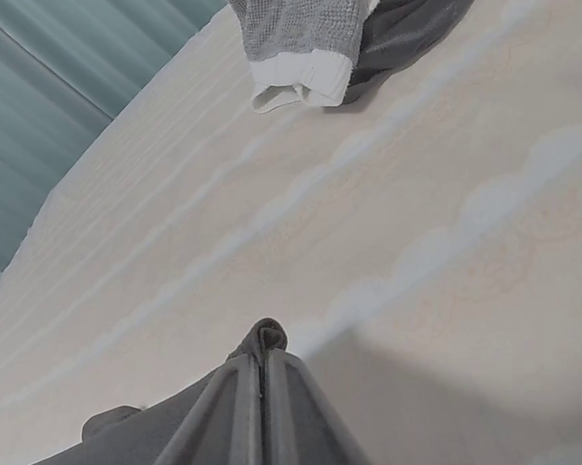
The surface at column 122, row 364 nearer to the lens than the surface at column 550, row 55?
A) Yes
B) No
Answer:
B
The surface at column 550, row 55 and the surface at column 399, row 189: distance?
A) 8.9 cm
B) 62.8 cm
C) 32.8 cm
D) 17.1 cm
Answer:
A
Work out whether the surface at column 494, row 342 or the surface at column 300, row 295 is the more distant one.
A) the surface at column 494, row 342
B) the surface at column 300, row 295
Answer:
B
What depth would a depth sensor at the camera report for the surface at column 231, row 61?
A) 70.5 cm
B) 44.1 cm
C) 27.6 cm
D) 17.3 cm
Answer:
B
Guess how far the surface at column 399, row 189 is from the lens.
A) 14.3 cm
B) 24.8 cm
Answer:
A
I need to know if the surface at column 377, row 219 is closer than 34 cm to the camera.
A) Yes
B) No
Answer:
A
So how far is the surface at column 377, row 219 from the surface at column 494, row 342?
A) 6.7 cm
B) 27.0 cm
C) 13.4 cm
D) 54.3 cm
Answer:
A
